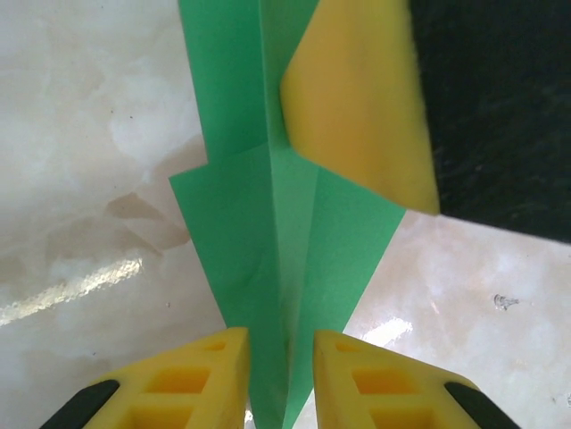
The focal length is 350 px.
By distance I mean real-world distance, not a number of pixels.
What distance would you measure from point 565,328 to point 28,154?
0.683ft

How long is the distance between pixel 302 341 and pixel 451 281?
0.209 ft

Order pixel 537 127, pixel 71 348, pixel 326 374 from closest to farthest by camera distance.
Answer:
pixel 537 127
pixel 326 374
pixel 71 348

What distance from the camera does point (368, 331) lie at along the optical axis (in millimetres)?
123

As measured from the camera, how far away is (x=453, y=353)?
0.433ft

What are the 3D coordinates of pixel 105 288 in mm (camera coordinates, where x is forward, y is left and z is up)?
(102, 51, -21)

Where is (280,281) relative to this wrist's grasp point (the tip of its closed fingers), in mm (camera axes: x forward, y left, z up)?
(13, 1, 15)

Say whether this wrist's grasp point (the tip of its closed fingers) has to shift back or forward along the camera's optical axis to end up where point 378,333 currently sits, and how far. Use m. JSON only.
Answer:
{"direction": "forward", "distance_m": 0.030}

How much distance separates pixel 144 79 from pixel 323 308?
0.301 ft

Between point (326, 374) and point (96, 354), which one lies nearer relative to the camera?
point (326, 374)

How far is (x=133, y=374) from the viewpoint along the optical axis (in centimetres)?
6.7

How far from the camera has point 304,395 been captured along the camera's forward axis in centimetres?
11.1

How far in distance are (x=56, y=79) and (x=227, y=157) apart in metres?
0.053

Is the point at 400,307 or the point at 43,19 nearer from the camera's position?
the point at 43,19

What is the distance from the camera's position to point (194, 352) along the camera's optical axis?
0.076 meters

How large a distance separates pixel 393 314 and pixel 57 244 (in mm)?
111

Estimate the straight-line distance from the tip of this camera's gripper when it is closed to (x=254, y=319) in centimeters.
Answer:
1.6

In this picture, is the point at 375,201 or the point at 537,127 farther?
the point at 375,201

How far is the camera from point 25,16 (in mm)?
98

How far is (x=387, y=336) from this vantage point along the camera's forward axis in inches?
4.93

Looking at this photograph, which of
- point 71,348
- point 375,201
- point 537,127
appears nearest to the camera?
point 537,127

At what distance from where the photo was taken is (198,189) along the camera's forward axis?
108mm

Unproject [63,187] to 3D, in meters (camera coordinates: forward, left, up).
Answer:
(0.099, 0.062, 0.009)

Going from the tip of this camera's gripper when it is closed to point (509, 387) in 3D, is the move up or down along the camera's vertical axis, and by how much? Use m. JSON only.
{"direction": "down", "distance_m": 0.033}

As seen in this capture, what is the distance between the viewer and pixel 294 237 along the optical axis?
0.361 feet

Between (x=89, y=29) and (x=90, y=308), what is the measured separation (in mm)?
82

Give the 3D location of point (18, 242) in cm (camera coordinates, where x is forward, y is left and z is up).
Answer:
(9.6, 7.2, -0.7)
